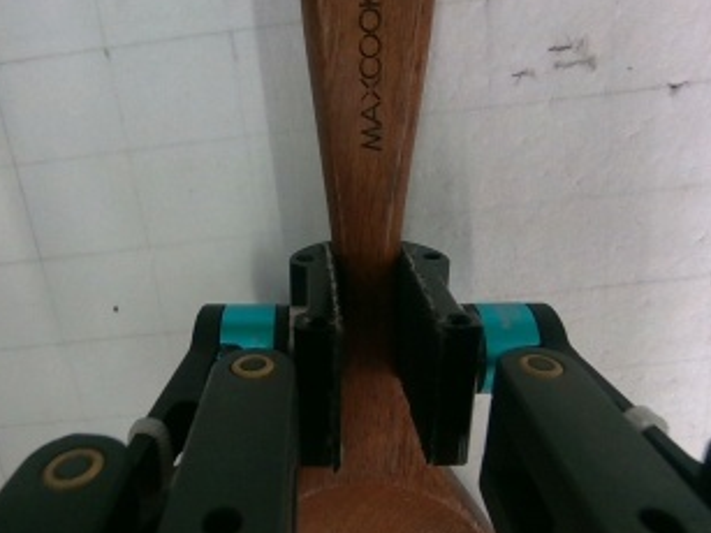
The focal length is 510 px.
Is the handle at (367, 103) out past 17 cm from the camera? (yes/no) No.
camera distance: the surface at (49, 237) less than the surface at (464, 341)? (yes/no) No.
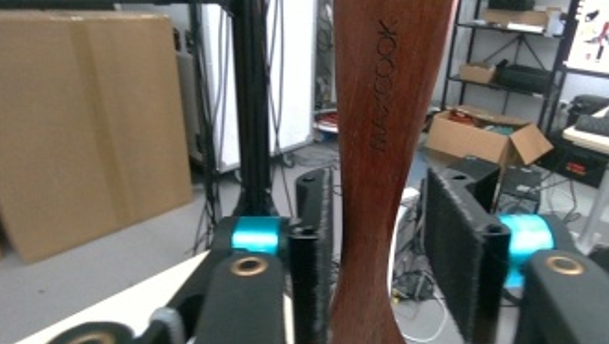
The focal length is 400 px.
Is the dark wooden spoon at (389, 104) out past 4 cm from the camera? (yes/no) Yes.
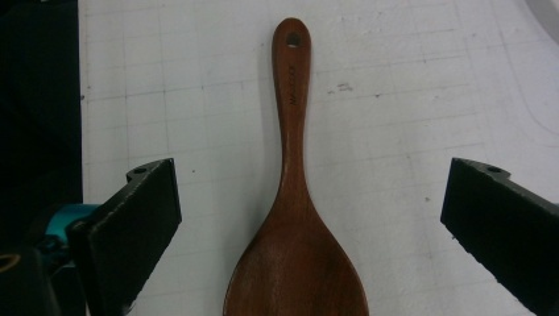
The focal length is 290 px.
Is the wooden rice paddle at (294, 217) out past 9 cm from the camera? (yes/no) Yes.
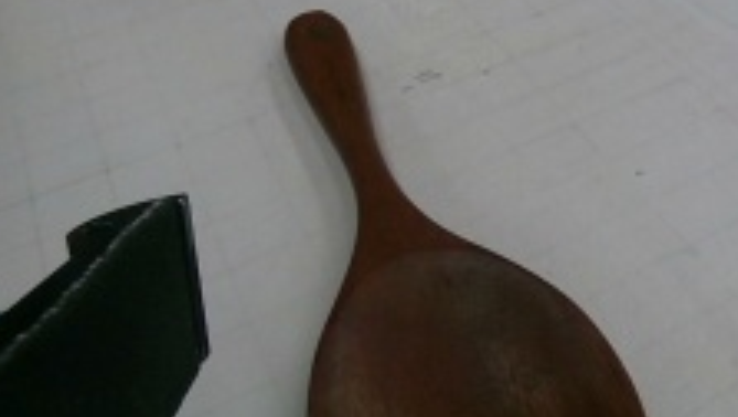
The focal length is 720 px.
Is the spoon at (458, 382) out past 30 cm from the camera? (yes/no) No.
